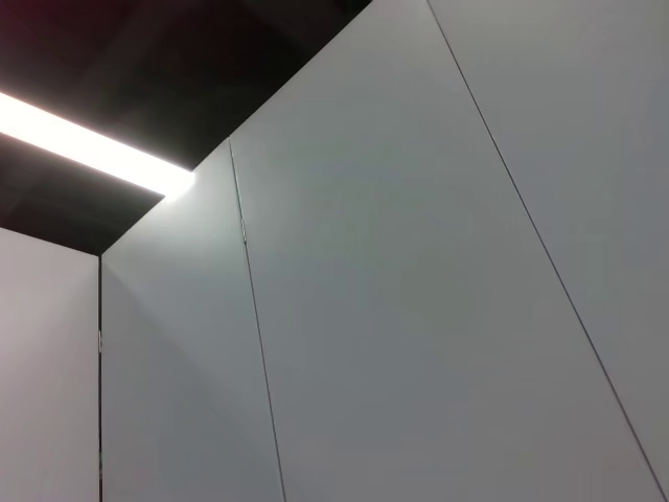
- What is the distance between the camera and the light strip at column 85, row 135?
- The depth is 50.0 inches.
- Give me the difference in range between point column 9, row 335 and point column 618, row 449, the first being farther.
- Depth difference is 21.1 inches.
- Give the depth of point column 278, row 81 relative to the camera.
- That's 91.0 inches.
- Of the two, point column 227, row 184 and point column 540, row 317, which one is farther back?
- Point column 227, row 184 is further.
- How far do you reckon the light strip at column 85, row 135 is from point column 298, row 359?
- Estimated: 29.5 inches.
